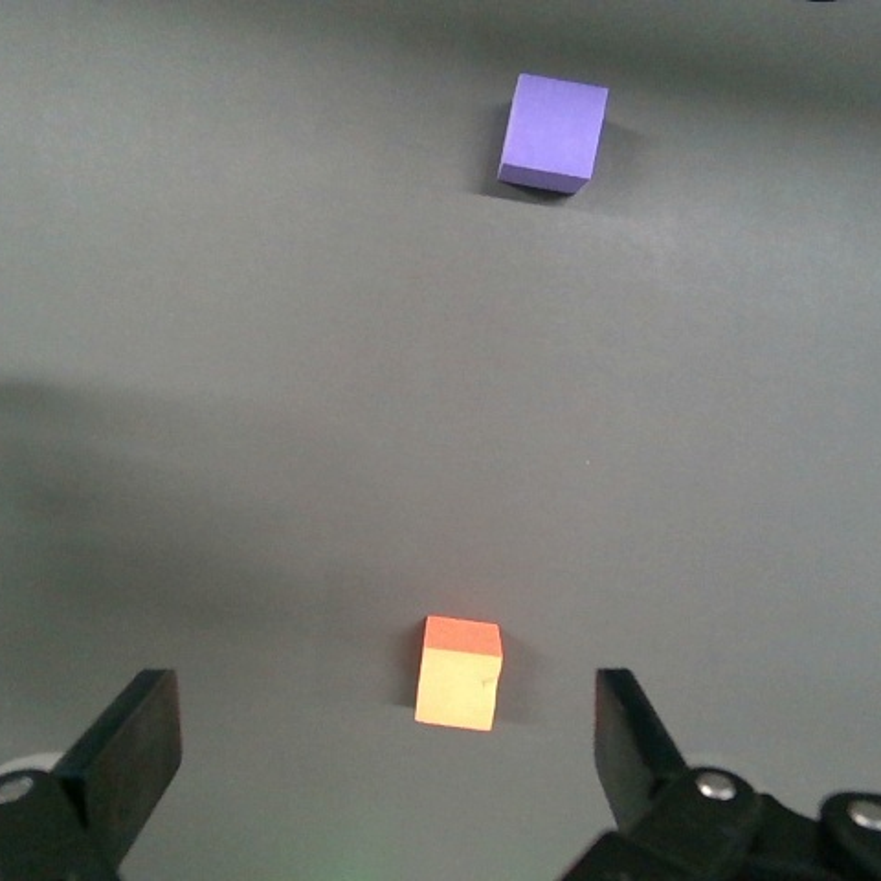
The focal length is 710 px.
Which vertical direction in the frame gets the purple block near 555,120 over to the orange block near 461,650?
Down
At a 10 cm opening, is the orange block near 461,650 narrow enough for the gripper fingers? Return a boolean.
True
